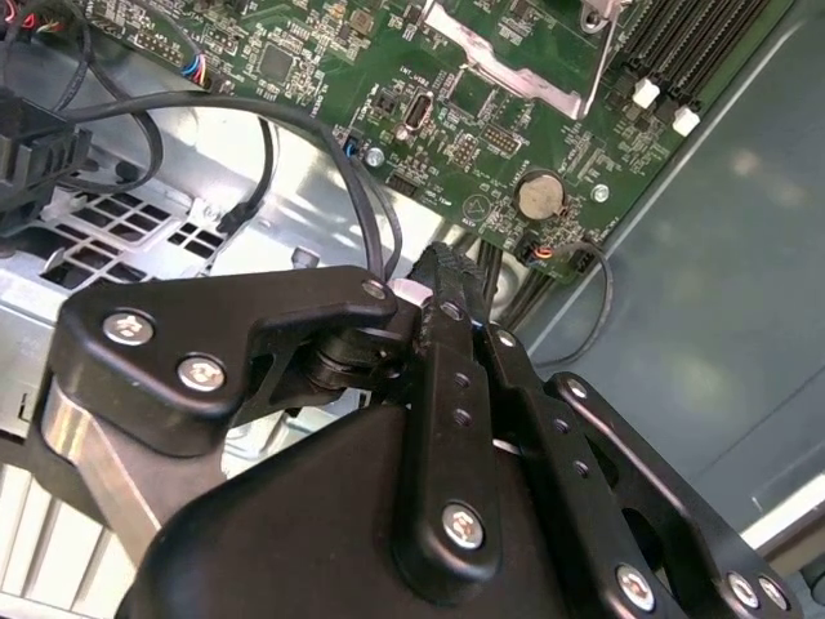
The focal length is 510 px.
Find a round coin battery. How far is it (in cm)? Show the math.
Location: (540, 195)
Edges: (513, 204), (564, 186)
Apparent span = √((564 - 513)² + (204 - 186)²) = 54 px
Physical span ≈ 2.3 cm
Depth = focal length × physical span / apparent span = 510 × 2.3 / 54 = 21.7 cm
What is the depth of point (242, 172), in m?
0.237
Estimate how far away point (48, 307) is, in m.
0.167
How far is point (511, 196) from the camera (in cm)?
22.8
